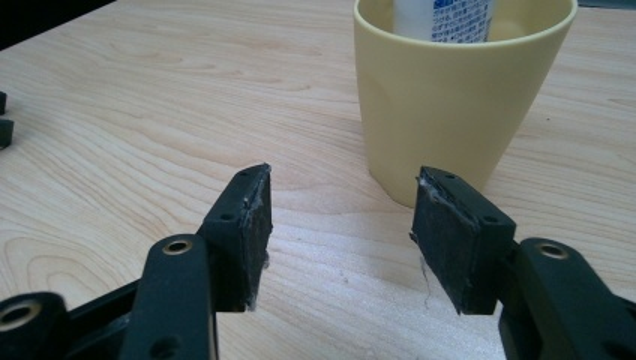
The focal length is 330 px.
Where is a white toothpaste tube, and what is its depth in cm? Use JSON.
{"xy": [431, 20], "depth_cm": 11.6}
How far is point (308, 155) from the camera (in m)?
0.229
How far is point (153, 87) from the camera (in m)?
0.322
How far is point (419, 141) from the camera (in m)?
0.148
